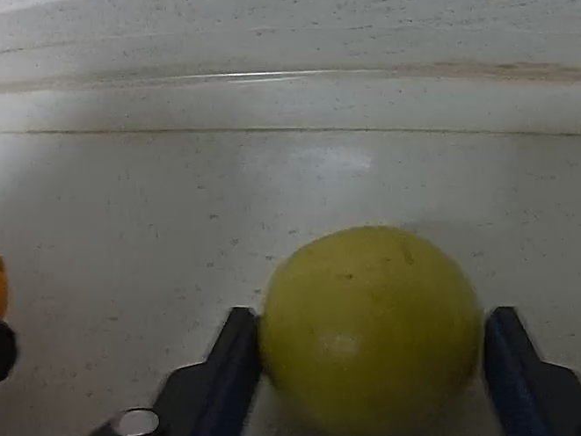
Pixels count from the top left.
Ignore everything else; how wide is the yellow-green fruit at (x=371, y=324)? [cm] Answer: The yellow-green fruit at (x=371, y=324): about 4.2 cm.
